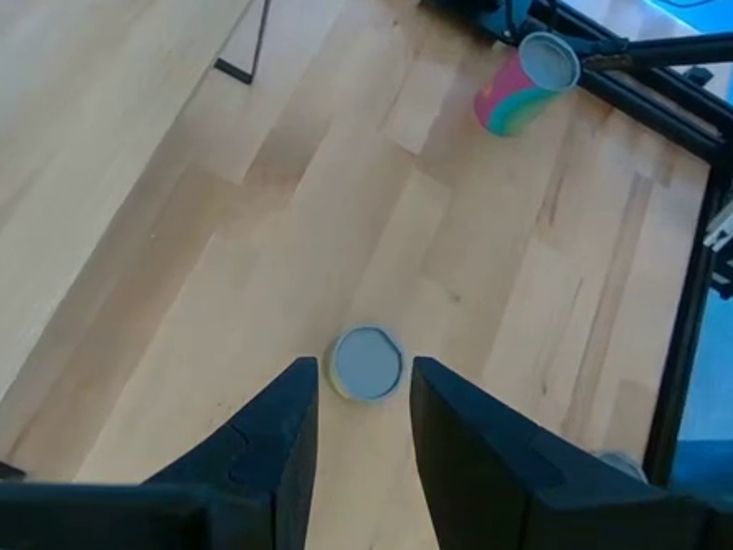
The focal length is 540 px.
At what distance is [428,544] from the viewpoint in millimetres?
461

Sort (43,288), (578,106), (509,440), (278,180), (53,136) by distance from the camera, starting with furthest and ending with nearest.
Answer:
(578,106), (278,180), (53,136), (43,288), (509,440)

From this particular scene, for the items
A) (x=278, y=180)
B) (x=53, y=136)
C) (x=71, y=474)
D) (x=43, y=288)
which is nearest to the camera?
(x=43, y=288)

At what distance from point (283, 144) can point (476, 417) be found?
469 mm

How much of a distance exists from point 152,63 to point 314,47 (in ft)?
0.836

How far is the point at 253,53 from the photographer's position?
0.527 meters

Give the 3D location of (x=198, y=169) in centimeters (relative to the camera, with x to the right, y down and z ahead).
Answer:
(-15.5, -9.7, 48.0)

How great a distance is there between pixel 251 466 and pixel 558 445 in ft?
0.129

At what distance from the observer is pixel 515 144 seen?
0.603 meters

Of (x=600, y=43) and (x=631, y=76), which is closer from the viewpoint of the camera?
(x=600, y=43)

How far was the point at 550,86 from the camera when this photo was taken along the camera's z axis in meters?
0.524

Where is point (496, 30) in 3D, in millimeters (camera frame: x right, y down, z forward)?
(139, -267, 604)

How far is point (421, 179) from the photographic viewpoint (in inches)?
21.77

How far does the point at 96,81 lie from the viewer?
12.52 inches

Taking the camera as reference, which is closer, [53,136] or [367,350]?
[53,136]

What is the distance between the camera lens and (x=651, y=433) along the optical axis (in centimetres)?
56.5

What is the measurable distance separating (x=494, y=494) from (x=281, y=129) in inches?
19.26

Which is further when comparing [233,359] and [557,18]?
[557,18]

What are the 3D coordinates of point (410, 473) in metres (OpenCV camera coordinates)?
(0.037, 0.174, 0.472)

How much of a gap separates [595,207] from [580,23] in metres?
0.221

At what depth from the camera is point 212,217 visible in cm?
47.2

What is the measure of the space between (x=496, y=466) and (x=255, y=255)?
427mm

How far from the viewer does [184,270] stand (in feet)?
1.483
